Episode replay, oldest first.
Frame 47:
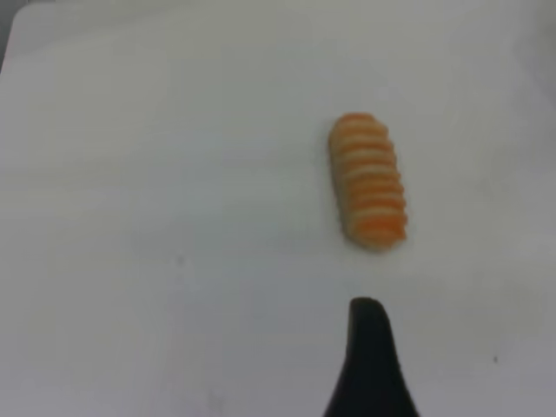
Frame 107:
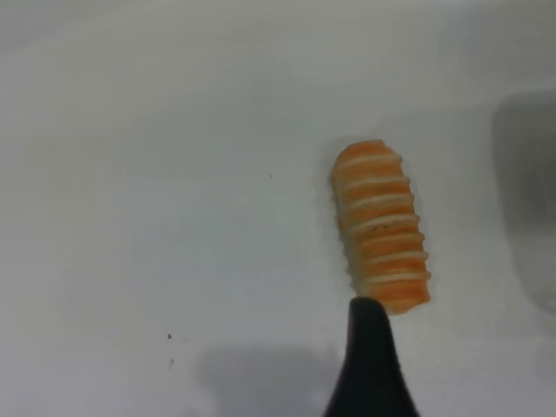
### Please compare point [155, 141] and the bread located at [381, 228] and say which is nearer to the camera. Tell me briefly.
That would be the bread located at [381, 228].

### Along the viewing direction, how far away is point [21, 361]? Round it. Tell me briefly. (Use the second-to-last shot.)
I'd say 46 centimeters.

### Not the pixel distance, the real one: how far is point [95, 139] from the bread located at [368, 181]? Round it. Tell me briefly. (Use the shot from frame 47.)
It comes to 29 centimeters.

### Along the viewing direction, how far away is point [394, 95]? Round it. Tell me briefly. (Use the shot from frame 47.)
Close to 60 centimeters.

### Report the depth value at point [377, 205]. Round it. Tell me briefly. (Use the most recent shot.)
Roughly 43 centimeters from the viewpoint.

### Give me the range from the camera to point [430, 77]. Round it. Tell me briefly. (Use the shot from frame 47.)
Maybe 61 centimeters.

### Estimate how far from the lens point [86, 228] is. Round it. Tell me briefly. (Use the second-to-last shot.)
Around 52 centimeters.

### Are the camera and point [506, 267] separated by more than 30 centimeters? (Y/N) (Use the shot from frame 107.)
Y

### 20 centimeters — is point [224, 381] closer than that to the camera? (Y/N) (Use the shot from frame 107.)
N

